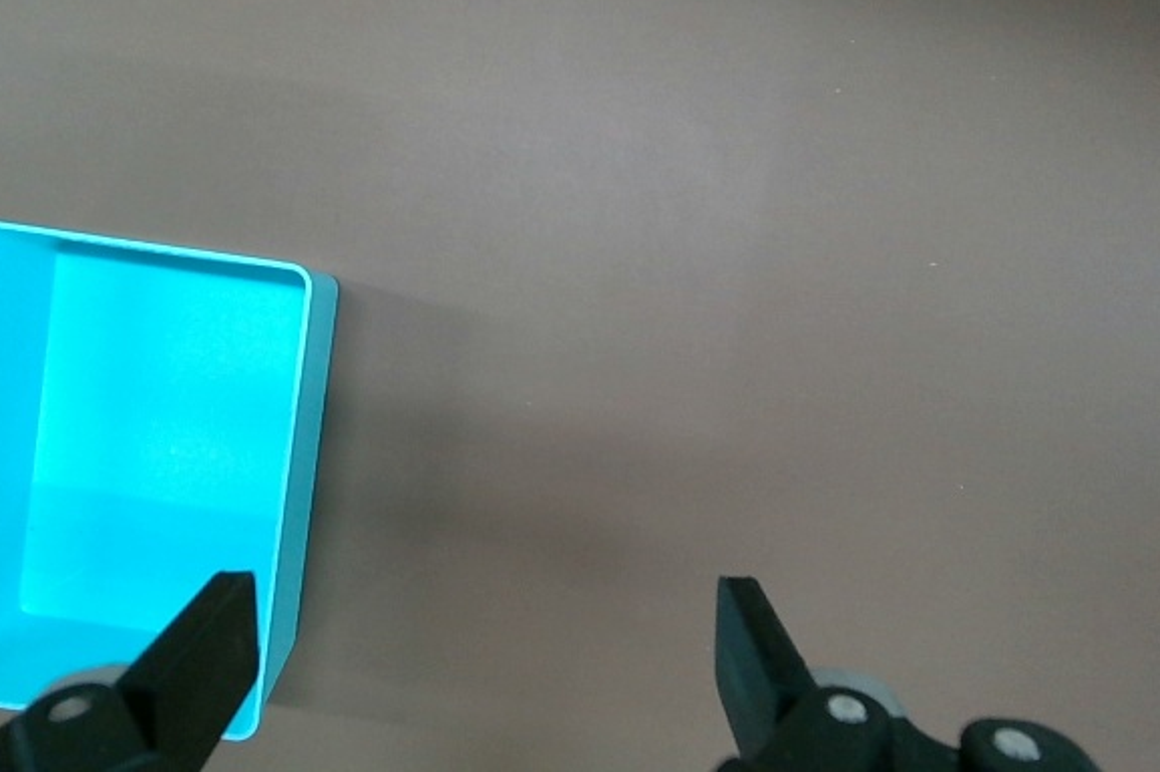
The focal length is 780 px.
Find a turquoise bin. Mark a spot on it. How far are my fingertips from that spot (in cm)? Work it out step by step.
Where the fingertips would meet: at (490, 592), depth: about 16.4 cm
Turquoise bin: at (123, 411), depth: about 61.2 cm
Forward = object depth - fingertip depth = 61.2 - 16.4 = 44.8 cm
Right of the fingertips: about -31.8 cm
Down from the fingertips: about 2.7 cm
Straight-line distance = sqrt(forward^2 + right^2 + down^2) = sqrt(44.8^2 + (-31.8)^2 + 2.7^2) = 55.0 cm
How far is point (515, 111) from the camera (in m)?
0.601
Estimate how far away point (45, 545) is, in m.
0.616
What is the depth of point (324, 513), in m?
0.616
